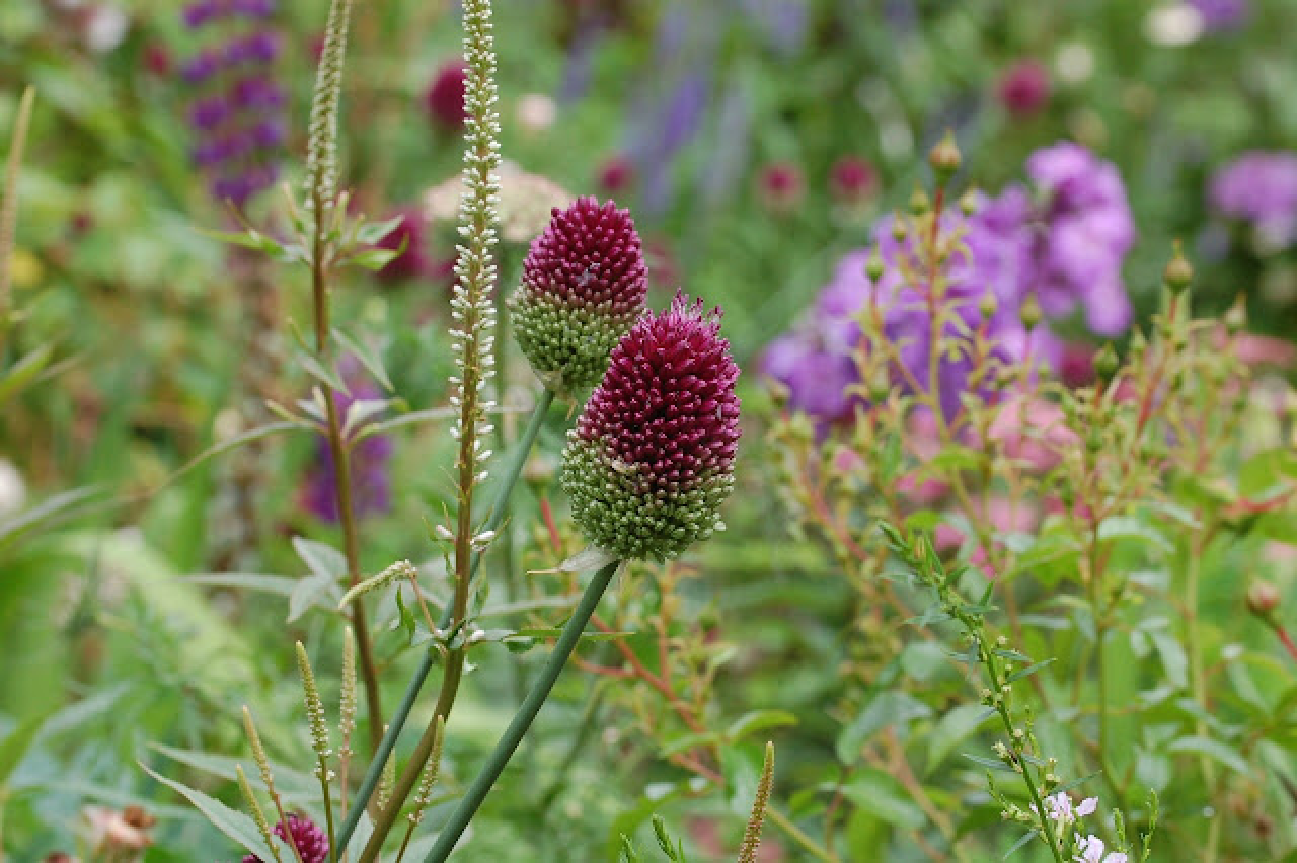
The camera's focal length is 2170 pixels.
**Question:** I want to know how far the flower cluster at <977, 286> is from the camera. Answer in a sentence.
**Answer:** The flower cluster at <977, 286> is at a depth of 64.2 cm.

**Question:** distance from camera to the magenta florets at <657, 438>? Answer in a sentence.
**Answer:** Along the camera's viewing axis, the magenta florets at <657, 438> are 32.8 cm out.

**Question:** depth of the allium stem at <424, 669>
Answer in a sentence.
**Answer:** Seen from the camera, the allium stem at <424, 669> lies at a depth of 34.3 cm.

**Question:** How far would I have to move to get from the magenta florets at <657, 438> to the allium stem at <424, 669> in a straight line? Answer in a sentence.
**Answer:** In the real scene, the magenta florets at <657, 438> and the allium stem at <424, 669> are separated by 5.4 cm, point to point.

